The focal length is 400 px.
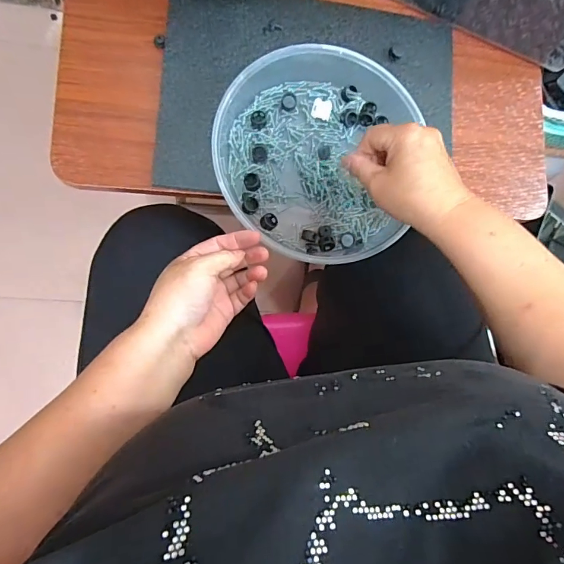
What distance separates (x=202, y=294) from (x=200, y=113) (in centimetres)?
23.0

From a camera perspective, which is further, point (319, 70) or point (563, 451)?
point (319, 70)

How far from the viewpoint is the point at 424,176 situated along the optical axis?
1.103ft

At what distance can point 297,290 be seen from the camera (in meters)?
0.933

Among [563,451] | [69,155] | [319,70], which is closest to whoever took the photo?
[563,451]

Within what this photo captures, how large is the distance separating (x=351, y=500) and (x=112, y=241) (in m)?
0.390

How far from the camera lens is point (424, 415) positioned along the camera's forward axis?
0.187 meters

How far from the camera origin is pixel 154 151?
43.2cm

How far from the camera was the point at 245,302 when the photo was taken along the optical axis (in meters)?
0.394

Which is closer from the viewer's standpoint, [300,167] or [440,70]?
[300,167]

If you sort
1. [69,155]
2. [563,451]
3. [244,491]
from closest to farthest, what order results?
[244,491], [563,451], [69,155]

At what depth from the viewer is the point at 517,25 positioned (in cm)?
49.6

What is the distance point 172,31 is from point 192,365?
1.231ft

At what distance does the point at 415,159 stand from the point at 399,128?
3.6cm

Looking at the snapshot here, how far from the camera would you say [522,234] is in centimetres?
31.3

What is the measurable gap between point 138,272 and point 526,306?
371mm

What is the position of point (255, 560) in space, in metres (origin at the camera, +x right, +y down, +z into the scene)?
(-0.009, 0.093, 0.135)

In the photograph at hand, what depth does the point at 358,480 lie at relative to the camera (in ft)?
0.530

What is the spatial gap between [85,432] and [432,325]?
0.360 meters

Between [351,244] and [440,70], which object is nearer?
[351,244]

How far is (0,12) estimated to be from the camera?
3.832 ft

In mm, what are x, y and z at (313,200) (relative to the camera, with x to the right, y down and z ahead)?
(35, -90, 445)

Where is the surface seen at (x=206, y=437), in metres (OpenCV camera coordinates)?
(-0.037, 0.076, 0.197)
